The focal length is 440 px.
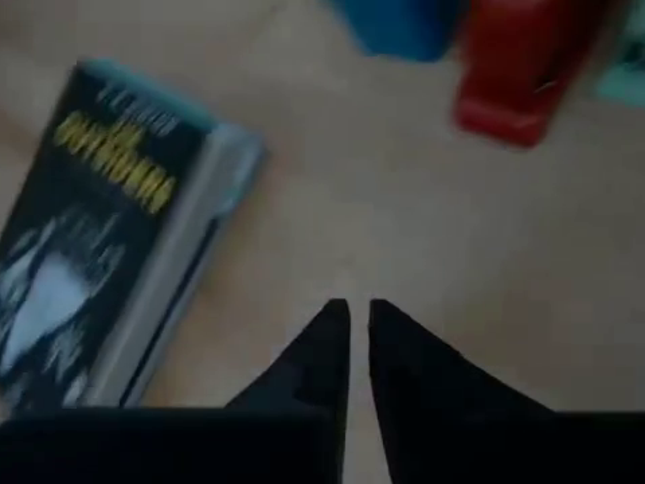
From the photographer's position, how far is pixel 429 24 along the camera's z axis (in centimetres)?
19.2

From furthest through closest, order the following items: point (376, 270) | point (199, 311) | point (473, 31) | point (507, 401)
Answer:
point (199, 311), point (376, 270), point (473, 31), point (507, 401)

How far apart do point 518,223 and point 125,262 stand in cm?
20.0

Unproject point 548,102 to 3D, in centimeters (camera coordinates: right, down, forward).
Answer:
(9.4, -5.8, 18.3)

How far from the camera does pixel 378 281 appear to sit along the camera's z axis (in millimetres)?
212

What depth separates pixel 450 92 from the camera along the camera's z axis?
0.210m

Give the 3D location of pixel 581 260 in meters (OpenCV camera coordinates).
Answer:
(0.105, 0.007, 0.179)

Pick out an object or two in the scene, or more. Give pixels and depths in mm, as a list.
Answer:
- book (98, 230): 256 mm

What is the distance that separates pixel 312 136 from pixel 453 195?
82mm

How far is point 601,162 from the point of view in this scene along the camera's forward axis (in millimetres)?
181

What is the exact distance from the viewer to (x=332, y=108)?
0.235m

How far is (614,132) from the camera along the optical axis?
0.180 m

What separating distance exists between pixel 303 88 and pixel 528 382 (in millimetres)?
184

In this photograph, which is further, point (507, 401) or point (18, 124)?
point (18, 124)

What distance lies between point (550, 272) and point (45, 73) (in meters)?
0.383

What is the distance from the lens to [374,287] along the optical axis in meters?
0.213

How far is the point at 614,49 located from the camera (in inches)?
7.22

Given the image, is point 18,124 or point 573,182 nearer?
point 573,182
